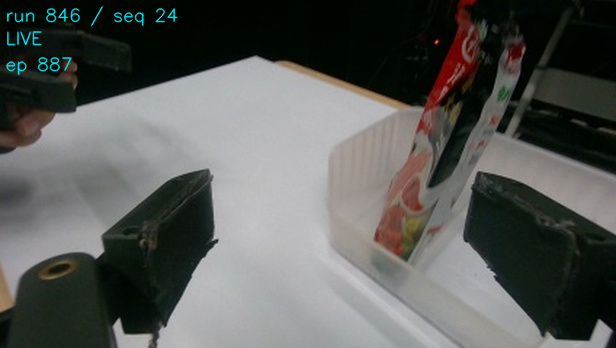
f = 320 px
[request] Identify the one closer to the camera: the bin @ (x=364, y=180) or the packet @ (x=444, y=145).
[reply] packet
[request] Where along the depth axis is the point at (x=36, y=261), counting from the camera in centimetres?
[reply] 26.8
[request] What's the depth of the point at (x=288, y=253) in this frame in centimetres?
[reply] 28.2
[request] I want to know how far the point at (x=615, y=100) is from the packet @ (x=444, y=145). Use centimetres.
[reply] 169.2
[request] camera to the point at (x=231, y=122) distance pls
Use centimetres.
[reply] 46.6
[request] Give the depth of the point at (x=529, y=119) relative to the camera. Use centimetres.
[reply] 185.2
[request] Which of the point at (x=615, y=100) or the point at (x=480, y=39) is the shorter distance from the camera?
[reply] point at (x=480, y=39)
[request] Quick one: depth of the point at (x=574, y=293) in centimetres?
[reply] 6.1
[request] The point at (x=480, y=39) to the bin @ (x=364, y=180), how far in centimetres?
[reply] 16.9
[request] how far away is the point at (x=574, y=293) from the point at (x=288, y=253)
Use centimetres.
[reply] 23.6
